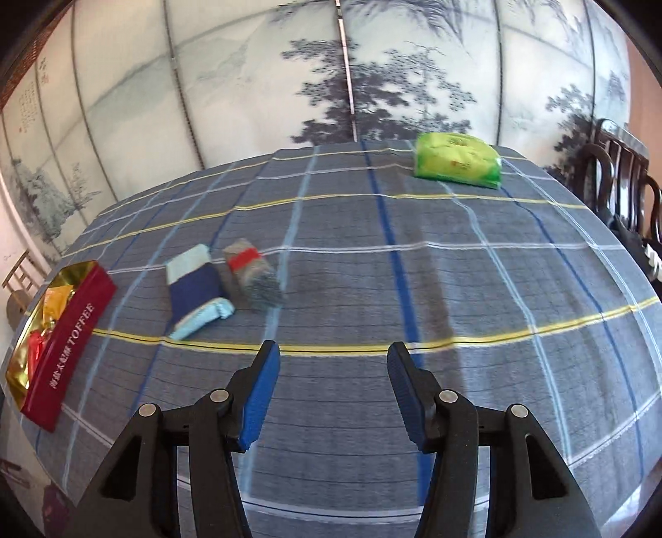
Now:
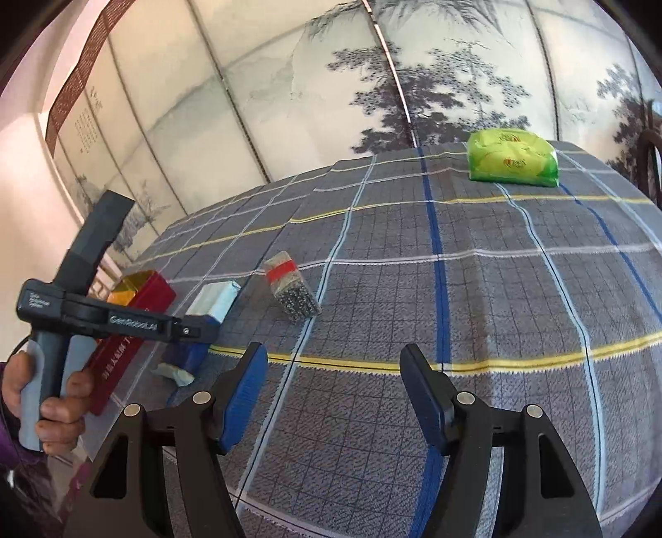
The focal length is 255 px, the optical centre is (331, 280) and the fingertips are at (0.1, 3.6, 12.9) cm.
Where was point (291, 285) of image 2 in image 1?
[257, 272]
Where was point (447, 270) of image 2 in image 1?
[402, 260]
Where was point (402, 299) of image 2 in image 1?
[364, 285]
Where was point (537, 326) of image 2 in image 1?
[489, 308]
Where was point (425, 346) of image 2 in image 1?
[393, 328]
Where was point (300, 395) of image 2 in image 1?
[281, 384]
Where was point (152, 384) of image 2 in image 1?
[107, 389]
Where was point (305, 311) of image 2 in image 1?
[271, 299]
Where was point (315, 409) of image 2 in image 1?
[300, 396]
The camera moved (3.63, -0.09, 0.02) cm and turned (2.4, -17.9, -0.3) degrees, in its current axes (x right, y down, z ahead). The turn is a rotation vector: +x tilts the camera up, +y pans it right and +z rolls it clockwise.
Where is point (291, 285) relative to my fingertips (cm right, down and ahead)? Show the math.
Same point in image 1: (257, 272)
Lens distortion: small
Corrected for the turn = (257, 272) rotated by (-2.4, 17.9, 0.3) degrees = (339, 283)
Parallax in x = 339 − 291 = 48 px
Pixels from centre = 339 − 331 = 8 px
Depth = (focal length × move right − pixels from centre × move ahead) ÷ parallax = (255 × 3.63 − 8 × 0.02) ÷ 48 = (925.65 − 0.16) ÷ 48 = 925.49 ÷ 48 = 19.3 cm
Right of the camera = (x − centre x) × depth ÷ focal length = (291 − 331) × 19.3 ÷ 255 = -3.0 cm
Down from the camera = (y − centre y) × depth ÷ focal length = (285 − 280) × 19.3 ÷ 255 = 0.4 cm
Offset = (right, down, depth) − fingertips = (-3.0, 0.4, 19.3) − (0.1, 3.6, 12.9) = (-3.1, -3.2, 6.4) cm
Between the fingers? no
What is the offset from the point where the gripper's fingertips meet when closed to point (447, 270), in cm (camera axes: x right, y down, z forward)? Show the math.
Same point in image 1: (402, 260)
Lens distortion: too large to triangulate
Estimated depth ≈ 19.7 cm
Right of the camera ≈ 9.6 cm
Down from the camera ≈ -0.8 cm
Offset = (right, down, depth) − fingertips = (9.6, -0.8, 19.7) − (0.1, 3.6, 12.9) = (9.5, -4.4, 6.8) cm
Between the fingers? no
